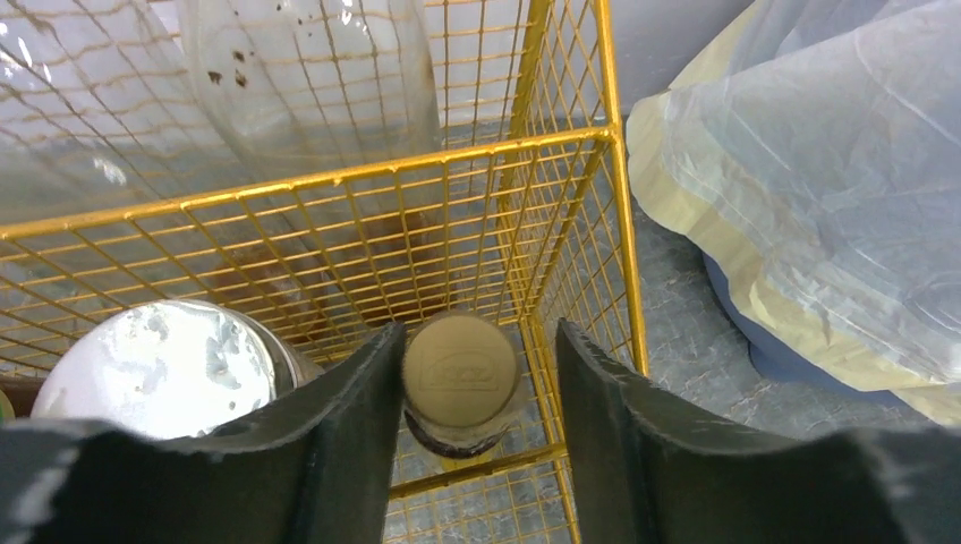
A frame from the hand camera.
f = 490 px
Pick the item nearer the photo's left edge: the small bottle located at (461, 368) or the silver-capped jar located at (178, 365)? the silver-capped jar
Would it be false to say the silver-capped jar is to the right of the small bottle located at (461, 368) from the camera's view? yes
